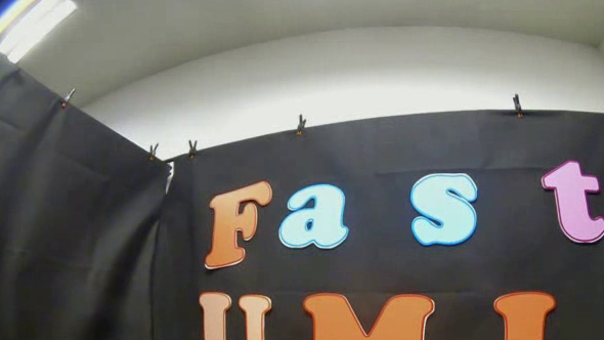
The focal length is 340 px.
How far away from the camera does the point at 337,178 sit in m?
1.065

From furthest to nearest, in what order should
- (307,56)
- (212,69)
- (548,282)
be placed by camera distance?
(212,69) > (307,56) > (548,282)

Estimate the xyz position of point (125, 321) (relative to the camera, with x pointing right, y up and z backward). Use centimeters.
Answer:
(-73.3, -58.0, -106.2)

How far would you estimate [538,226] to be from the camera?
2.276 ft

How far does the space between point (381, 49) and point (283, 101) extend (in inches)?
33.58

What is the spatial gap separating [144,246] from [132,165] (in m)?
0.464

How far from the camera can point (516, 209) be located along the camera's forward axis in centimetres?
74.8

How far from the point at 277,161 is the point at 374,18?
6.648ft

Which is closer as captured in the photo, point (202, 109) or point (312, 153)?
point (312, 153)

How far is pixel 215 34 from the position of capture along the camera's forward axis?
2.925 meters

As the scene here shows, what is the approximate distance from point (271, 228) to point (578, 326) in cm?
95.7

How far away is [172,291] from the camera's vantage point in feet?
3.838

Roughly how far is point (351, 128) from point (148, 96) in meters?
2.844

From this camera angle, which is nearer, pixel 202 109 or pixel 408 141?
pixel 408 141

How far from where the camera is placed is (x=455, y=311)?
26.26 inches

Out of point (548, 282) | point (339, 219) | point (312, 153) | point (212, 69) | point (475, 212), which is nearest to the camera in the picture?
point (548, 282)

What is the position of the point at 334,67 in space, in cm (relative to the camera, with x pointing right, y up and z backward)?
(18.7, 88.4, -239.7)

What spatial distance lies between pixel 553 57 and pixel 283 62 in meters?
2.060

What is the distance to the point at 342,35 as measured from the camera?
2.648m

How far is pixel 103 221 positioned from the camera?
4.032 feet

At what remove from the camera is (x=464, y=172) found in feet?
2.886

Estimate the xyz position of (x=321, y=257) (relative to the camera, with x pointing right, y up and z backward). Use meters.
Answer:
(0.053, -0.283, -0.924)
